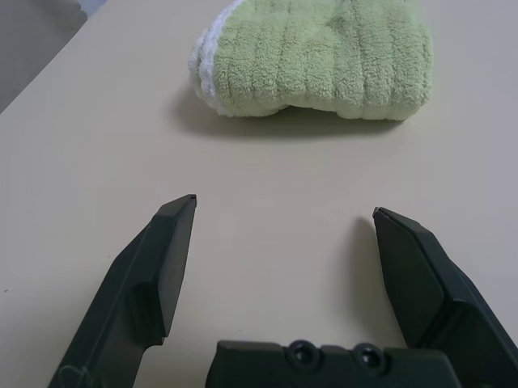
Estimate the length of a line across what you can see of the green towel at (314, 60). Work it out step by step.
Real span ~ 13.1 cm
Opposite edges: (189, 60), (432, 60)
Span in pixels = 432 - 189 = 243 px
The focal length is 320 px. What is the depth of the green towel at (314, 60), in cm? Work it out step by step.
Depth = focal length * real span / span in pixels = 320 * 13.1 / 243 = 17.3 cm
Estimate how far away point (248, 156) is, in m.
0.194
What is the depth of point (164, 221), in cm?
9.6
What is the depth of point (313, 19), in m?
0.178
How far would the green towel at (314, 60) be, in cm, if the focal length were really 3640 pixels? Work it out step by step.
Depth = focal length * real span / span in pixels = 3640 * 13.1 / 243 = 196.2 cm
